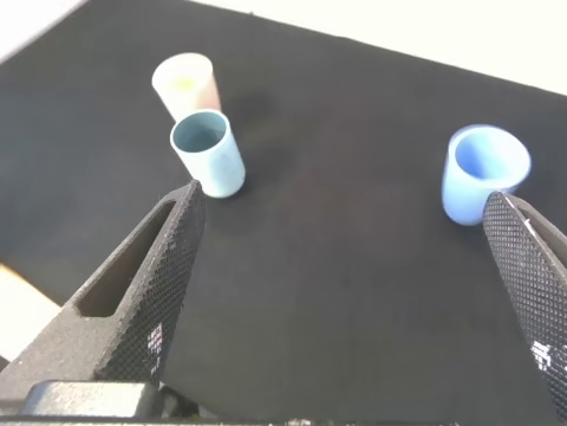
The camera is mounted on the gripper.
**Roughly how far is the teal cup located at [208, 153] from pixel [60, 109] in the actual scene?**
~40.0 cm

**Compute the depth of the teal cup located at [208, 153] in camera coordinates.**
~44.4 cm

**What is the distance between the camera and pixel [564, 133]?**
~50.4 cm

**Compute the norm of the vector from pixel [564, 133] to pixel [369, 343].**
~40.7 cm

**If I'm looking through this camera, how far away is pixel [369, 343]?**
~40.3 cm

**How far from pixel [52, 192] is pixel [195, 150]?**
~24.7 cm

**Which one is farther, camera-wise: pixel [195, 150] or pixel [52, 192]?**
pixel [52, 192]

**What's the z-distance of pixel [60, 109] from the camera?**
~69.0 cm

